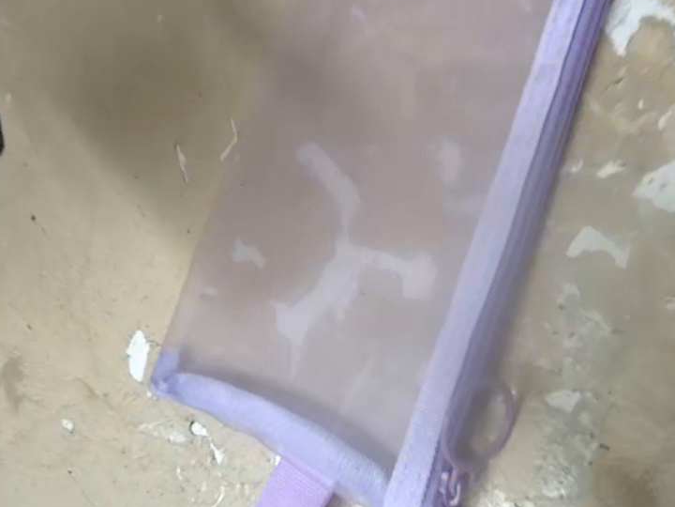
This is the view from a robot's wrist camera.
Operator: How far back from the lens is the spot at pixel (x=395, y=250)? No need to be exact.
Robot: It's about 20cm away.
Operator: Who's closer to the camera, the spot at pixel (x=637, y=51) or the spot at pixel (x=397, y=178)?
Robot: Going with the spot at pixel (x=637, y=51).
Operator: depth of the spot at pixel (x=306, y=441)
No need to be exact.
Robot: 19cm from the camera.
